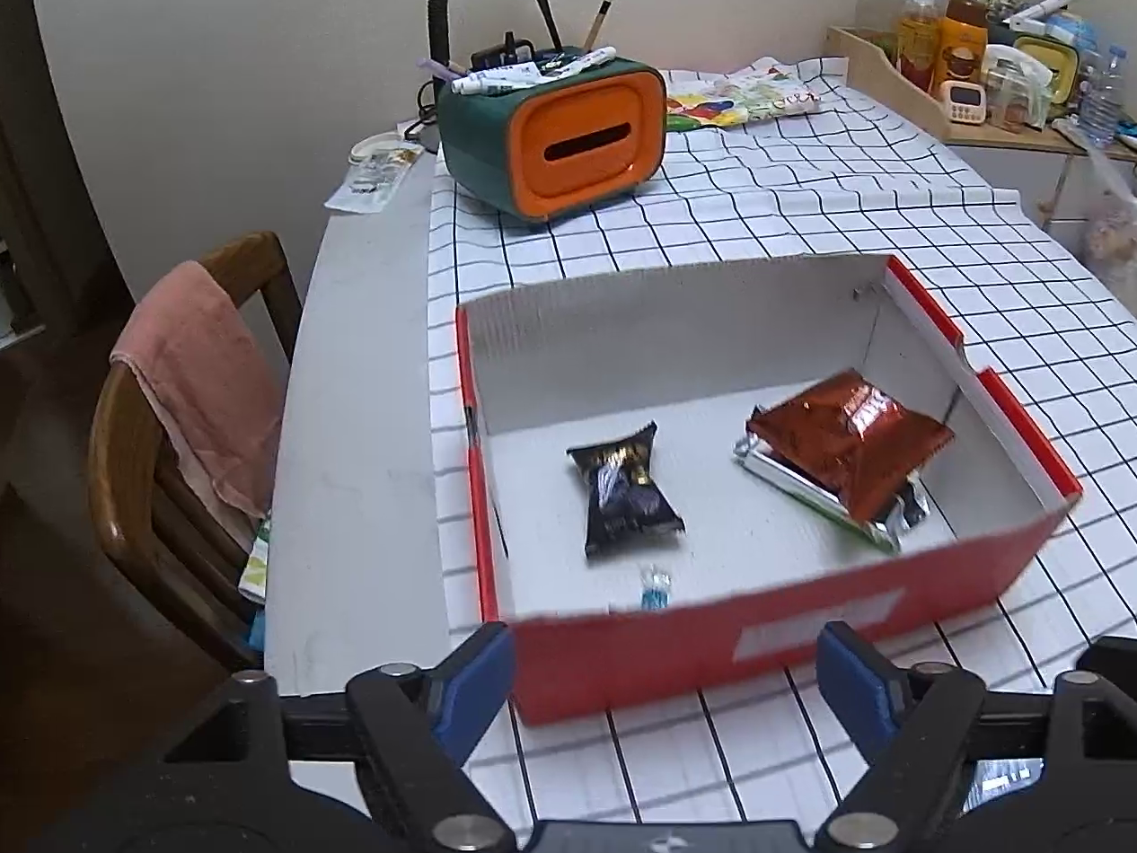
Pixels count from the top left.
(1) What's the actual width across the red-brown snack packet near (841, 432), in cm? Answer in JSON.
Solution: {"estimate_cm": 7.6}
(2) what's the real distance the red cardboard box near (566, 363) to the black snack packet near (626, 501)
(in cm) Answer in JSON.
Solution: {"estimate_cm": 10.2}
